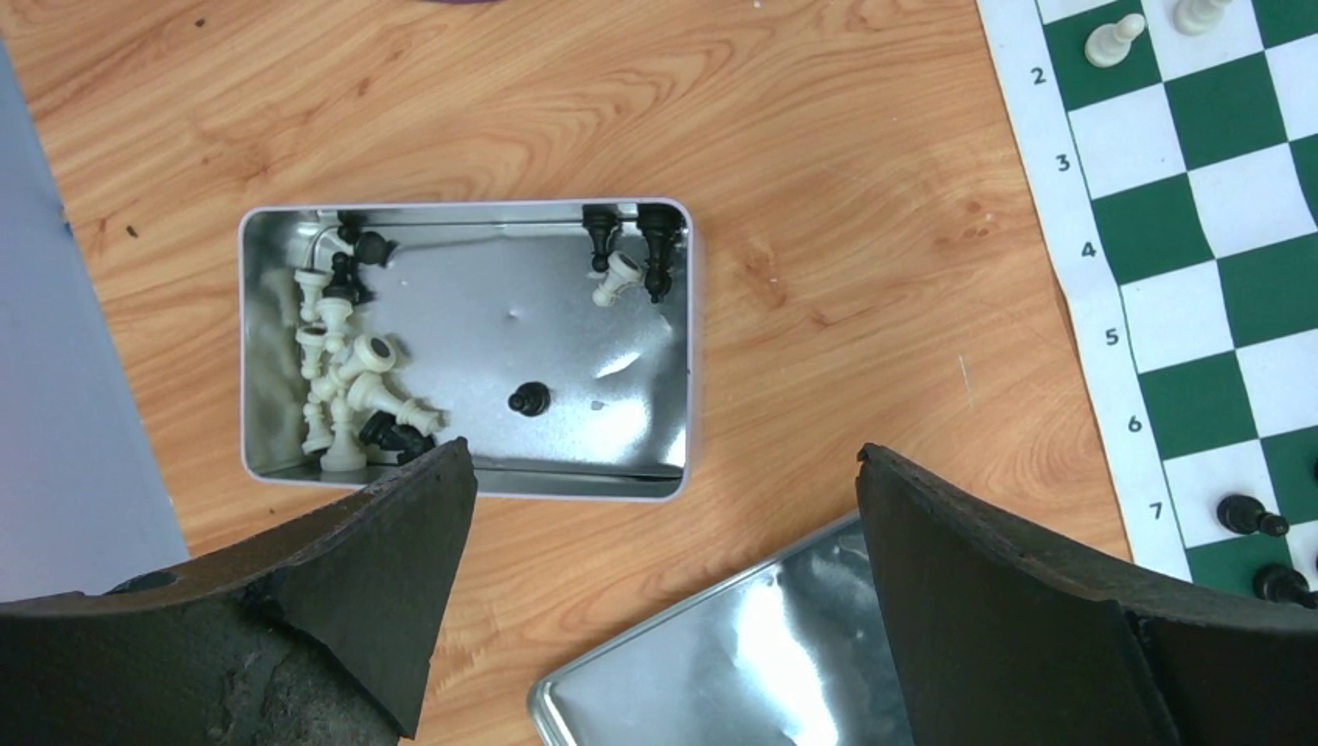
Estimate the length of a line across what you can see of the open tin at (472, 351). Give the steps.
Actual size ≈ 20.1 cm
Edges: (241, 351), (695, 351)
Size in the image = 695 − 241 = 454 px
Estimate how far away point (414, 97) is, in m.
0.314
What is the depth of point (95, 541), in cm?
32.2
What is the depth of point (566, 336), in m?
0.308
